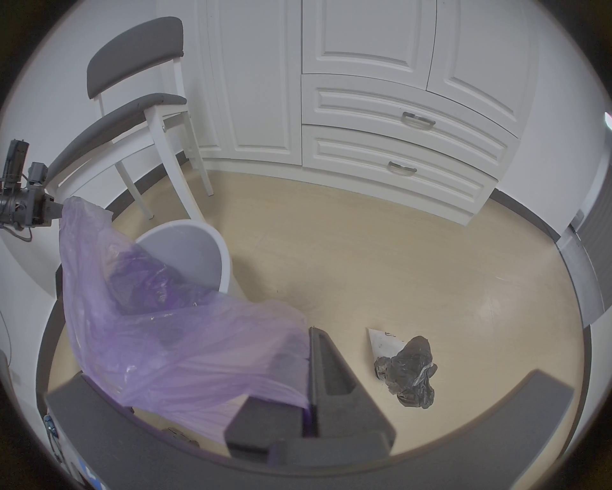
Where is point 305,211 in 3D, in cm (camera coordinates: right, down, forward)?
(-0.3, -12.6, 60.5)

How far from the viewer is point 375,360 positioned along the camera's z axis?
0.283m

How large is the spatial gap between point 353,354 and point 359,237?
344 mm

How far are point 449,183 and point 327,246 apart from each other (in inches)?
20.93

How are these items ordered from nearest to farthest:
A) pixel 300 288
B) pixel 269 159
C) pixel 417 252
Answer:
pixel 300 288 < pixel 417 252 < pixel 269 159

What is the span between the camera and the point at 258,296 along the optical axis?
39.5cm

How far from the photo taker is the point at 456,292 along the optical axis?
38.6 centimetres

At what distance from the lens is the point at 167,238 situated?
225 mm

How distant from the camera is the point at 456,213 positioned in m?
0.551

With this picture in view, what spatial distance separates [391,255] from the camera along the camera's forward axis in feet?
1.566

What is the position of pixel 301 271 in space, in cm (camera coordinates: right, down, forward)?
(-1.5, 6.9, 44.3)

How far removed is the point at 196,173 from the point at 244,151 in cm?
43.6

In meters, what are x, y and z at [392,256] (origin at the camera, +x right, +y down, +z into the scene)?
(0.266, 0.032, 0.476)

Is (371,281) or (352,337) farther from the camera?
(371,281)

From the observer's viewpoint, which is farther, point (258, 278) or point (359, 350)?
point (258, 278)

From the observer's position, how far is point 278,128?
1.888 feet

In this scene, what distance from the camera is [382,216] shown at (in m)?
0.596

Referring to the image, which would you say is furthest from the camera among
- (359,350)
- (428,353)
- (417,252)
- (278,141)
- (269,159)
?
(269,159)

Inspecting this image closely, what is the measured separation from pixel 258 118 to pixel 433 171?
2.334ft

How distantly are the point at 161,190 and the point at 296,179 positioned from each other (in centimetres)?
83.5

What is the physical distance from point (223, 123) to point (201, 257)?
70.8 cm

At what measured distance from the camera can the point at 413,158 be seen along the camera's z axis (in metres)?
0.482

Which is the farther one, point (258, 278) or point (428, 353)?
point (258, 278)
